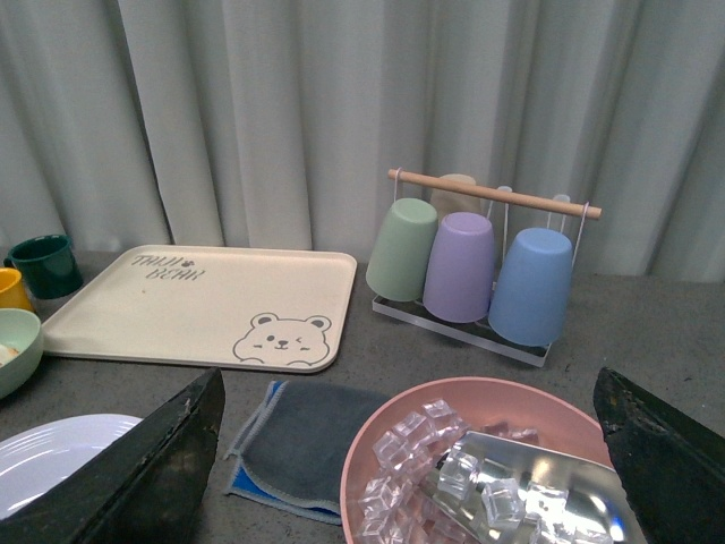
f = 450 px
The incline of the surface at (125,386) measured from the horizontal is 0°.
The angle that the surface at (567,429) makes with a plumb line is 17°.
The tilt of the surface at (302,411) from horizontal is 6°.
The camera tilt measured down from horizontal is 30°.
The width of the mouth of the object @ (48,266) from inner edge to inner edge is 6.6 centimeters.
